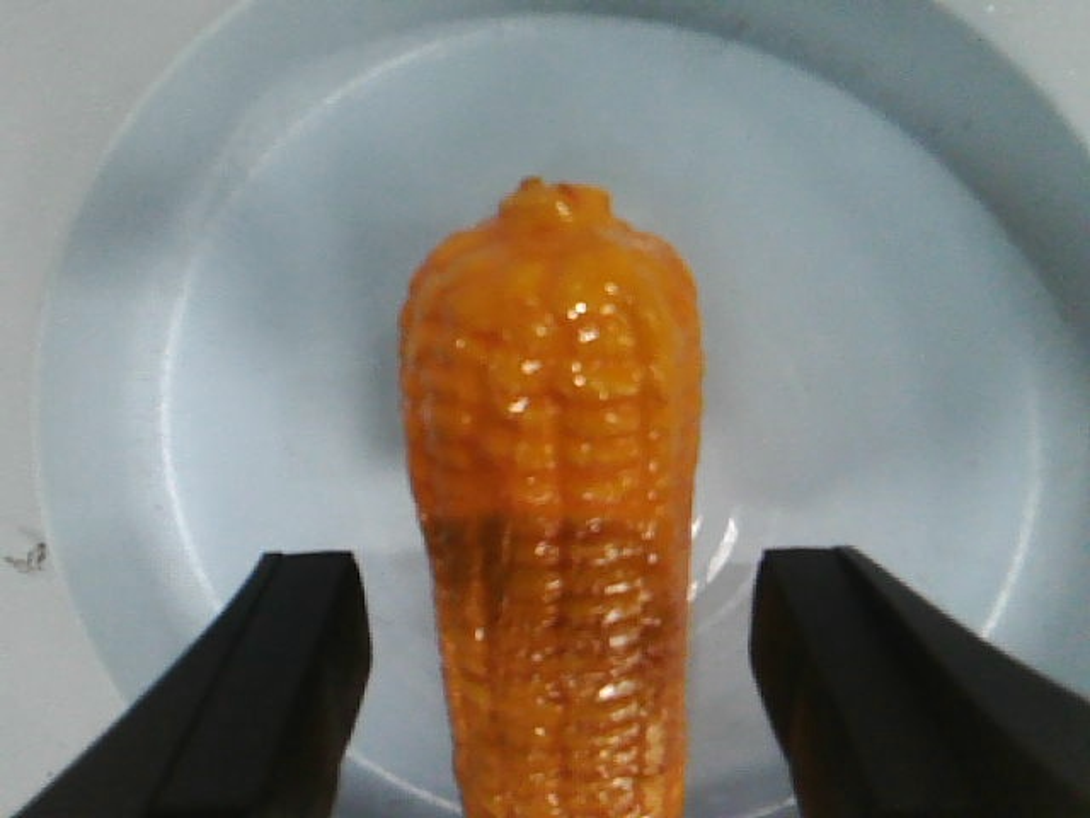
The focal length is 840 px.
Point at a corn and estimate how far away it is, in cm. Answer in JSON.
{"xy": [550, 328], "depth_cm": 10.4}
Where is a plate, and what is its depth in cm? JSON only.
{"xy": [872, 217], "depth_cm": 13.3}
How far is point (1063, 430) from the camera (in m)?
0.138
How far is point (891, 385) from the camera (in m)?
0.140
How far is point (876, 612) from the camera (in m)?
0.095
